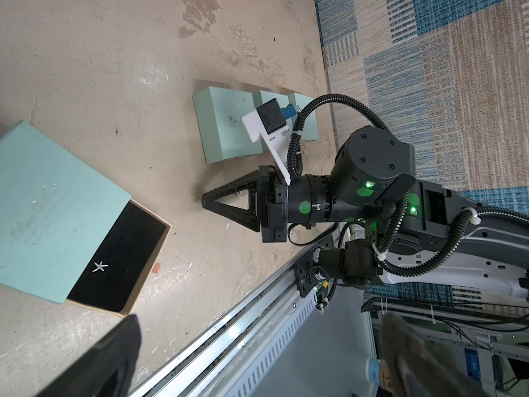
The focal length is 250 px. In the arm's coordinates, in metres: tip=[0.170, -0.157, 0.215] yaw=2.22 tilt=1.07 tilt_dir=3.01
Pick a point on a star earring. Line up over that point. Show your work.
Star earring: at (99, 266)
Spot straight below the gripper: (94, 278)
Error right in the picture ≈ 0.003 m
Error up in the picture ≈ 0.009 m
Picture right, in the arm's axes = (cos(yaw), sin(yaw)) = (cos(2.22), sin(2.22)) = (-0.605, 0.797)
Picture up, in the arm's axes = (-sin(yaw), cos(yaw)) = (-0.797, -0.605)
Move = error right × picture right + error up × picture up = 0.003 × (-0.605, 0.797) + 0.009 × (-0.797, -0.605) = (-0.009, -0.003) m
New position = tip + move = (0.170, -0.157) + (-0.009, -0.003) = (0.161, -0.160) m
Distance to move = √((-0.009)² + (-0.003)²) = 0.009 m
Already lined up (within 0.02 m)? 0.009 < 0.02, so yes
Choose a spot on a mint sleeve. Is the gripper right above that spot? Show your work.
Mint sleeve: at (18, 206)
Spot straight below the gripper: (94, 278)
Error right in the picture ≈ -0.055 m
Error up in the picture ≈ 0.050 m
Picture right, in the arm's axes = (cos(yaw), sin(yaw)) = (cos(2.22), sin(2.22)) = (-0.605, 0.797)
Picture up, in the arm's axes = (-sin(yaw), cos(yaw)) = (-0.797, -0.605)
Move = error right × picture right + error up × picture up = -0.055 × (-0.605, 0.797) + 0.050 × (-0.797, -0.605) = (-0.007, -0.074) m
New position = tip + move = (0.170, -0.157) + (-0.007, -0.074) = (0.163, -0.231) m
Distance to move = √((-0.007)² + (-0.074)²) = 0.074 m
Lined up (within 0.02 m)? 0.074 ≥ 0.02, so no
